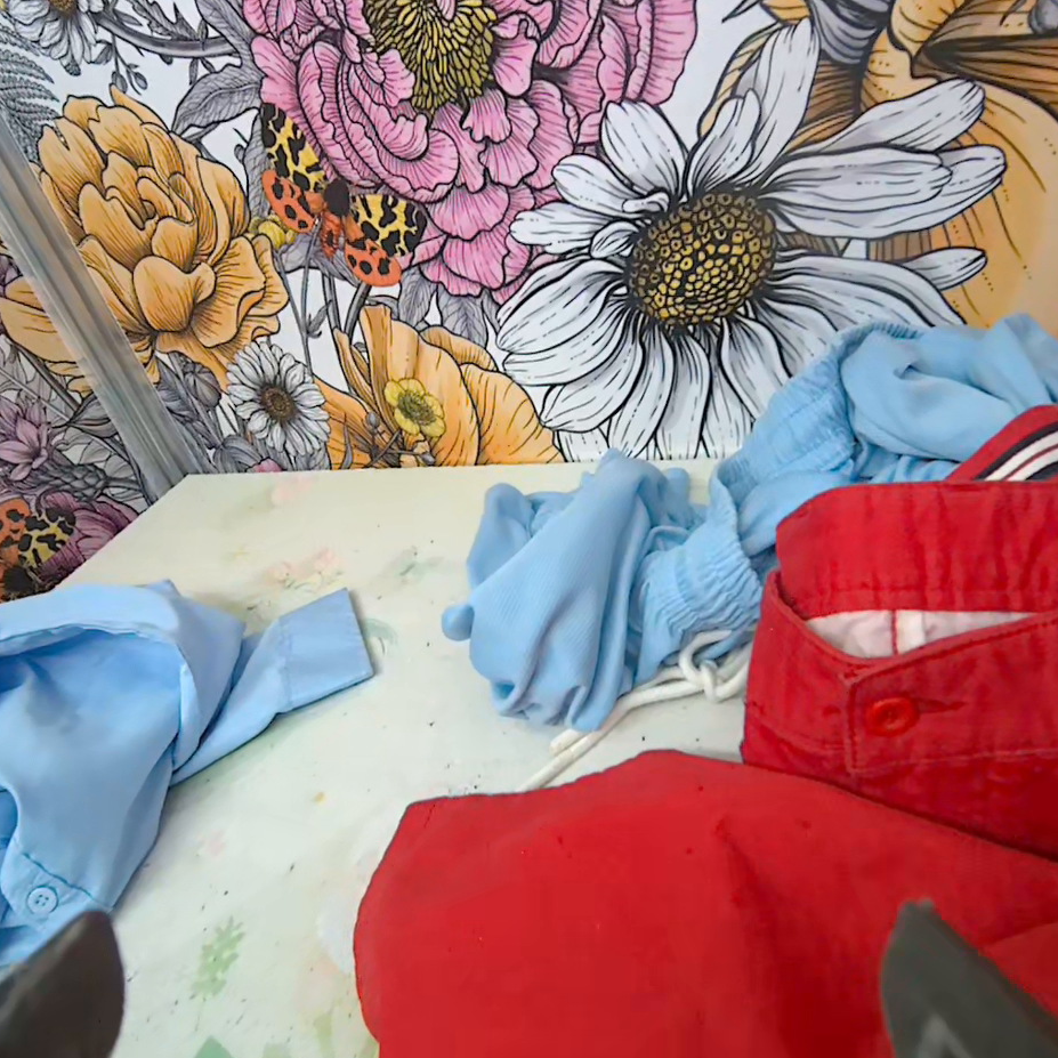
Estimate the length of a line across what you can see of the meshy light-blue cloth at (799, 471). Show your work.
Real size ≈ 32.7 cm
Edge pixels: (469, 647), (1052, 338)
Apparent size = √((1052 - 469)² + (647 - 338)²) = 660 px
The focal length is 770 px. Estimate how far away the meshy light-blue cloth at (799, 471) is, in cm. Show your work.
Distance from the camera = focal length · real size / apparent size = 770 · 32.7 / 660 = 38.2 cm
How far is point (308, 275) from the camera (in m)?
0.668
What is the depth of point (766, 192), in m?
0.468
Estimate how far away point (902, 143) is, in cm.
42.4
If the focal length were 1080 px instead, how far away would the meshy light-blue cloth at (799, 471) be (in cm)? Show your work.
Distance from the camera = focal length · real size / apparent size = 1080 · 32.7 / 660 = 53.5 cm
